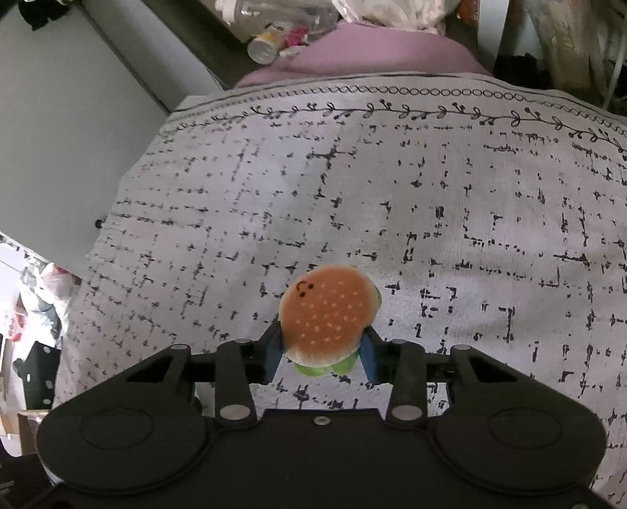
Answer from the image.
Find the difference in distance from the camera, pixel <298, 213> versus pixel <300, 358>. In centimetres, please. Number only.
11.4
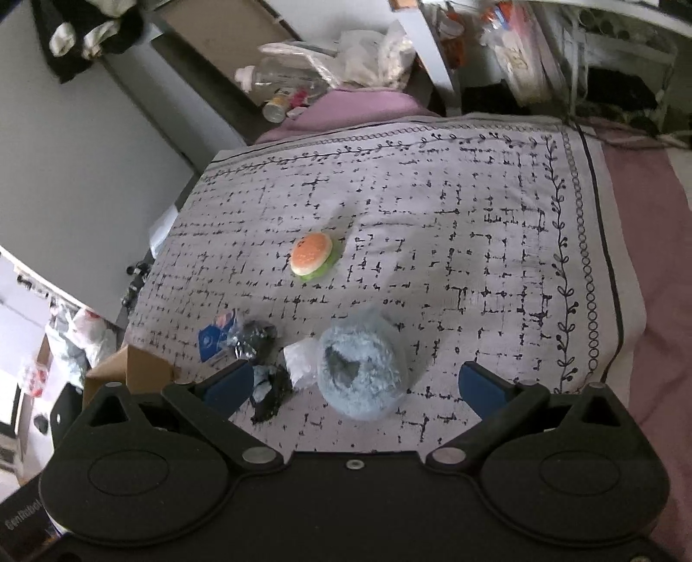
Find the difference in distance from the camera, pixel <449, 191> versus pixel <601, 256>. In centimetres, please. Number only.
10.5
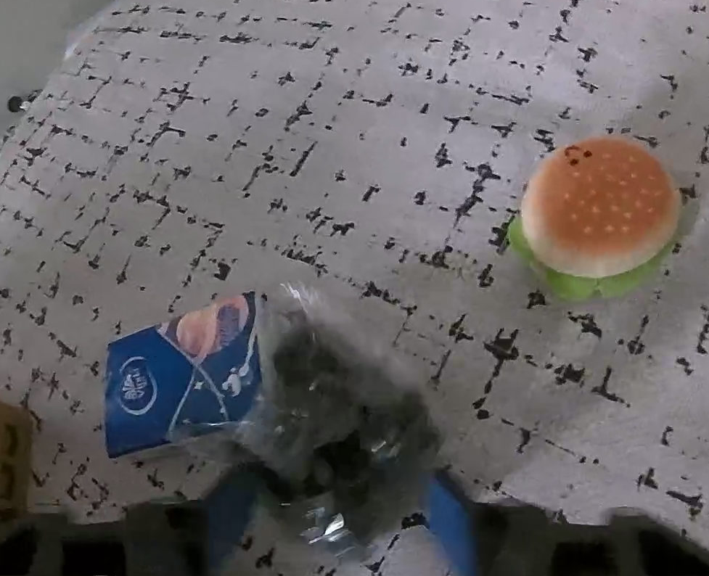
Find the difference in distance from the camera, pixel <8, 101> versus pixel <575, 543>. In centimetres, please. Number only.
98.0
